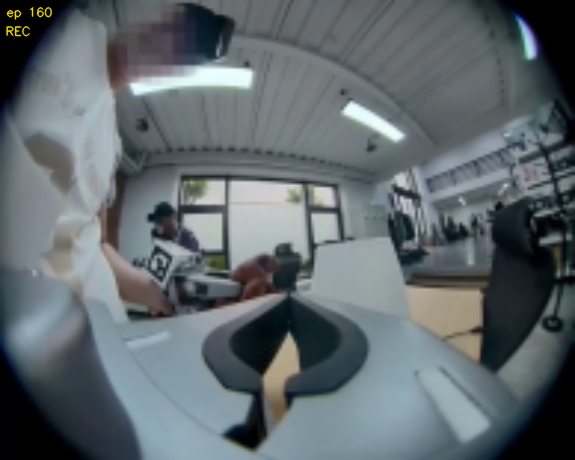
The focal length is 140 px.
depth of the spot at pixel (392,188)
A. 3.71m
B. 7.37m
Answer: A
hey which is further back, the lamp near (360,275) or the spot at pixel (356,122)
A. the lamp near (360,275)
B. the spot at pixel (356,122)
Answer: B
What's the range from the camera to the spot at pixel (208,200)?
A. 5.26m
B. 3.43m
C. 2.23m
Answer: C
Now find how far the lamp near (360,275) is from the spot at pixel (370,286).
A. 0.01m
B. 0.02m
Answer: B
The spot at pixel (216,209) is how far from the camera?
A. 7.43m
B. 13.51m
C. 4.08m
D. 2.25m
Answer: D
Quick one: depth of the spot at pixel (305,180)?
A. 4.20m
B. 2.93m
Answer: B
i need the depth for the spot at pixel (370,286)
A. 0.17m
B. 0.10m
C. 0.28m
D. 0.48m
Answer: A
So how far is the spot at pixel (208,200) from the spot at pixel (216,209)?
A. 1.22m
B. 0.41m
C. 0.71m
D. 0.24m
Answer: D
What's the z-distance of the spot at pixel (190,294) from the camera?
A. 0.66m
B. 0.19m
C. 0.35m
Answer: B
